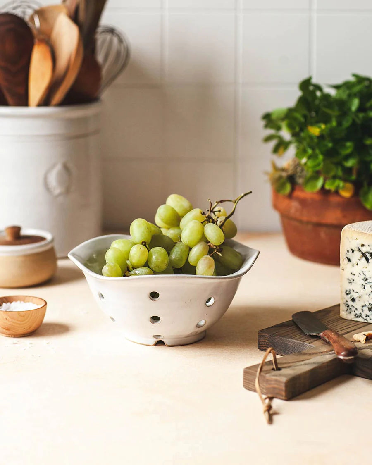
Any idea how wide the green grape at (192, 233) is?
About 1.9 centimeters.
Calculate the distance from the cheese knife at (326, 335) to the white berry bowl at (162, 297).
About 15.8 centimeters apart.
Let me know the depth of the wire whisk at (111, 54).
Estimated at 136.5 centimeters.
